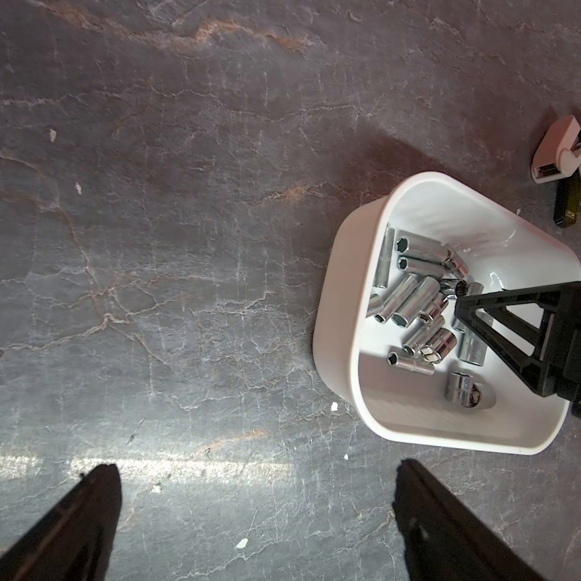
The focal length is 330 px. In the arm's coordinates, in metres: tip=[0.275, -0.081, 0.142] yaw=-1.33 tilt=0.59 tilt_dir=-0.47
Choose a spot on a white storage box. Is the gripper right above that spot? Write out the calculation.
White storage box: pixel (515, 257)
Spot straight below the gripper: (175, 366)
Gap right in the image ≈ 0.306 m
Gap up in the image ≈ 0.071 m
Image right, in the arm's axes = (cos(yaw), sin(yaw)) = (cos(-1.33), sin(-1.33)) = (0.238, -0.971)
Image up, in the arm's axes = (-sin(yaw), cos(yaw)) = (0.971, 0.238)
Move = gap right * image right + gap up * image up = 0.306 * (0.238, -0.971) + 0.071 * (0.971, 0.238) = (0.142, -0.280) m
Goal = tip + move = (0.275, -0.081) + (0.142, -0.280) = (0.417, -0.361) m
Length of the move = sqrt(0.142^2 + (-0.280)^2) = 0.314 m
Lined up (within 0.02 m)? 0.314 >= 0.02, so no
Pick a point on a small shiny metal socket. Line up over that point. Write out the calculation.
Small shiny metal socket: pixel (404, 361)
Spot straight below the gripper: (175, 366)
Gap right in the image ≈ 0.191 m
Gap up in the image ≈ -0.013 m
Image right, in the arm's axes = (cos(yaw), sin(yaw)) = (cos(-1.33), sin(-1.33)) = (0.238, -0.971)
Image up, in the arm's axes = (-sin(yaw), cos(yaw)) = (0.971, 0.238)
Move = gap right * image right + gap up * image up = 0.191 * (0.238, -0.971) + (-0.013) * (0.971, 0.238) = (0.033, -0.189) m
Goal = tip + move = (0.275, -0.081) + (0.033, -0.189) = (0.308, -0.270) m
Length of the move = sqrt(0.033^2 + (-0.189)^2) = 0.192 m
Lined up already (within 0.02 m)? 0.192 >= 0.02, so no
